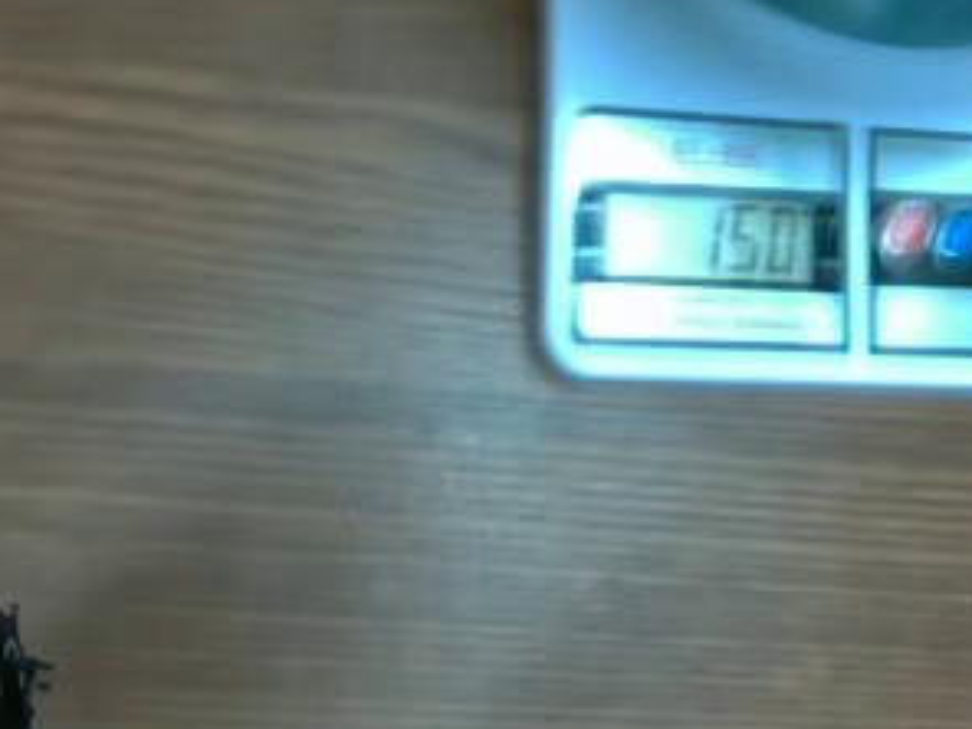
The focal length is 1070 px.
> If you measured the display at [681, 238] with a tape, what would you get along its longest side, in millimetres?
51 mm.
> Would the display at [681, 238] make it through a 40 mm-wide passage? Yes or no?
Yes.
> What is the distance between the white scale at [842, 201] and the display at [681, 238], measured point to point, in millimetres?
42 mm.
